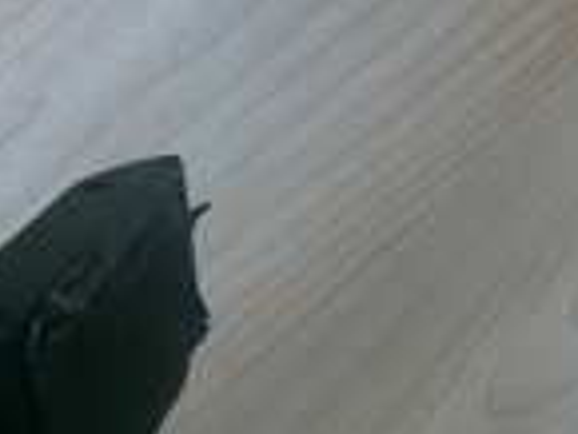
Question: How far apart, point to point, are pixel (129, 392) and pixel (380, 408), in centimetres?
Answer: ~12.3 centimeters

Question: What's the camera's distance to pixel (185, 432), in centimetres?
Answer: It's about 20.9 centimeters away.

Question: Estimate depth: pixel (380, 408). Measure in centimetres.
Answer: Around 20.3 centimeters.

